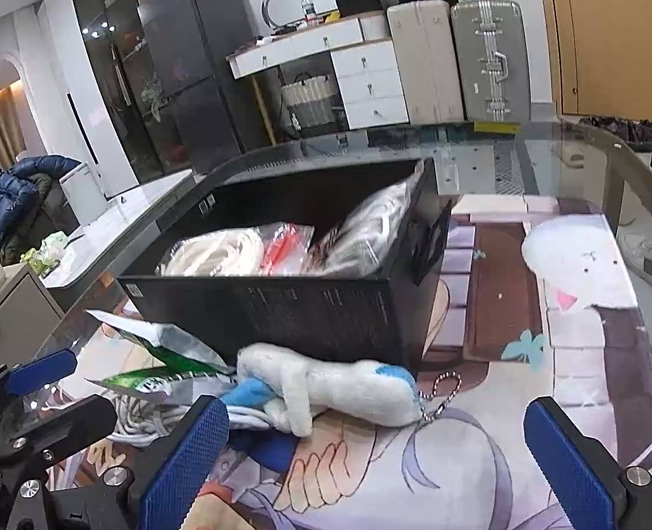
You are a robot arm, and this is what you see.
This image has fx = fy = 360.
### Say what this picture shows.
The picture shows a robot gripper near a table in a room, where a soft toy lies in front of an open black box.

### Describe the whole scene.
A glass-topped table with a colourful cartoon print holds an open black box of plastic-wrapped items, with a white and blue soft toy, a green and white packet and a white cable in front of it. Blue-padded gripper fingers reach in at the bottom edge. Behind the table are two upright suitcases, a white desk with drawers and dark glossy cabinets.

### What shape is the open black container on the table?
It is a rectangular box.

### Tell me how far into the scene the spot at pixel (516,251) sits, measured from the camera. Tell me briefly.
229 millimetres or so.

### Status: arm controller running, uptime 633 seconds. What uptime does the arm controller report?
The arm controller reports an uptime of 633 seconds.

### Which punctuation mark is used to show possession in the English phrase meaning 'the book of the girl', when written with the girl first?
An apostrophe

